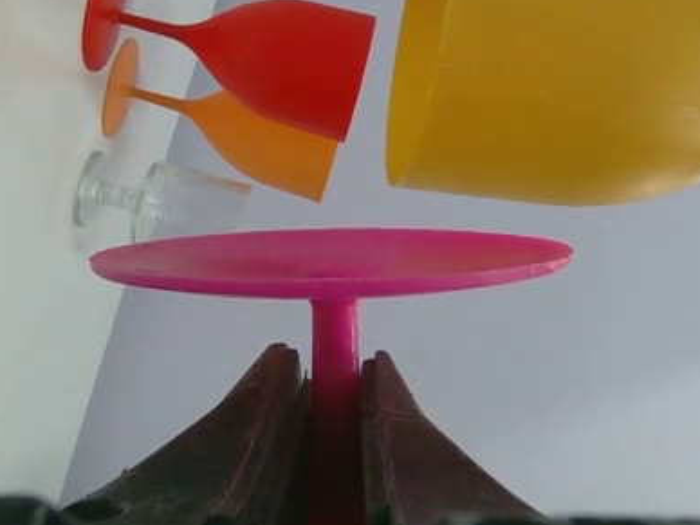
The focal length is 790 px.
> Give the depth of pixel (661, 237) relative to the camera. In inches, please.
37.8 in
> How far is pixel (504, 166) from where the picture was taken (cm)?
19.0 cm
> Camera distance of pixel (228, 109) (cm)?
56.9 cm
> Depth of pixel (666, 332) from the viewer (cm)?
94.4 cm
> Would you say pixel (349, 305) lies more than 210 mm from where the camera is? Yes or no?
No
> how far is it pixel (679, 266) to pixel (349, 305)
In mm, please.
930 mm
